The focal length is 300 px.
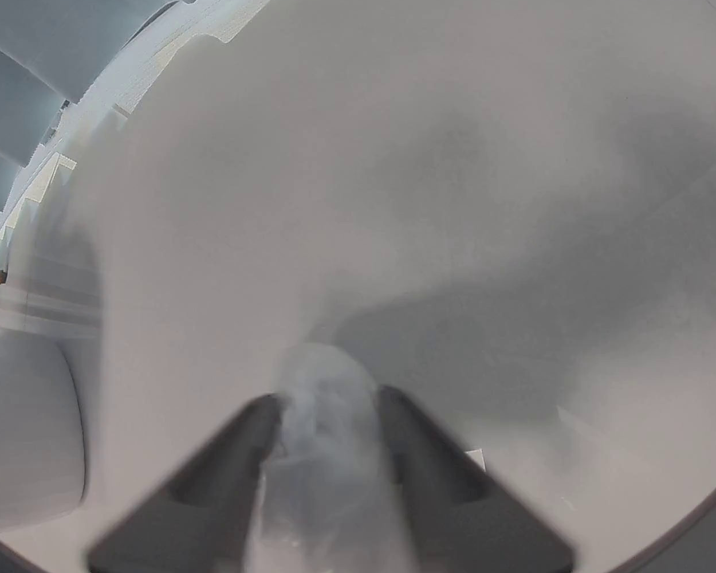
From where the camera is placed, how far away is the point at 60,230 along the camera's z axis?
0.787 feet

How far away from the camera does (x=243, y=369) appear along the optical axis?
0.13 meters

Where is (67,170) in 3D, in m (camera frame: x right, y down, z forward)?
(-0.398, -0.148, 0.272)

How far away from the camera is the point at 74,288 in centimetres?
20.1

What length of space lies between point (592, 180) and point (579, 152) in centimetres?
1.5

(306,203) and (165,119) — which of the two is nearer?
(306,203)

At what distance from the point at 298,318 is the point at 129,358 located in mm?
130

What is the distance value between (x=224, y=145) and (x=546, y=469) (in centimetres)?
23.8

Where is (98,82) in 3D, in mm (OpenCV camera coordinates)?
(-352, -269, 252)

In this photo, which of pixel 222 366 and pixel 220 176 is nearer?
pixel 222 366

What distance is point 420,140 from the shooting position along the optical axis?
0.425 ft

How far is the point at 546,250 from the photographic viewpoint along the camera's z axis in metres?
0.10

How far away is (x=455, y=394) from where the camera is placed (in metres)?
0.11

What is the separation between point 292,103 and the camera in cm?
16.0

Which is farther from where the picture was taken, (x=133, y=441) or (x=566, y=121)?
(x=133, y=441)

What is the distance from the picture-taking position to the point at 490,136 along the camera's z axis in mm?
120

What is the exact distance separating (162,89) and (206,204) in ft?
0.64

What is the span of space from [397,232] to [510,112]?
0.08m

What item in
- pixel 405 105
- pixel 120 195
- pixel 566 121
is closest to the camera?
pixel 566 121

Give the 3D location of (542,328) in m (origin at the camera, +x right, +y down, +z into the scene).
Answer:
(0.068, 0.017, 0.101)

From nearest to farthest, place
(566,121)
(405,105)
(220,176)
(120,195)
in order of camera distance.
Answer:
(566,121) → (405,105) → (220,176) → (120,195)

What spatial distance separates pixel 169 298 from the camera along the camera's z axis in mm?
158
